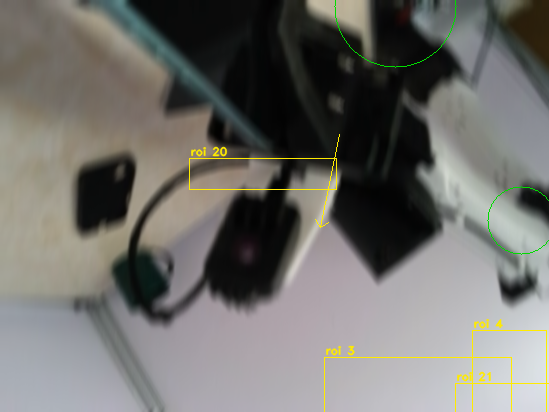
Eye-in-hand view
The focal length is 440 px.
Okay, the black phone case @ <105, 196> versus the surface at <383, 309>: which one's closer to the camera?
The black phone case @ <105, 196>

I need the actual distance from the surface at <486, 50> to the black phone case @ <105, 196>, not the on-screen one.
About 77.2 centimetres

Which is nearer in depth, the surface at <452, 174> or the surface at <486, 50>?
The surface at <452, 174>

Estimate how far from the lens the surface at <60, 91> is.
About 37.8 centimetres

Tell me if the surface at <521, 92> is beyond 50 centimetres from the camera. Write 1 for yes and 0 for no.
1

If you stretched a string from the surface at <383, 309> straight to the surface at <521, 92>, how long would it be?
About 50.7 centimetres

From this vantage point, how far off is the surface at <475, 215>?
About 36.6 centimetres

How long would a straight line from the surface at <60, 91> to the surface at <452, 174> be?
About 36.1 centimetres

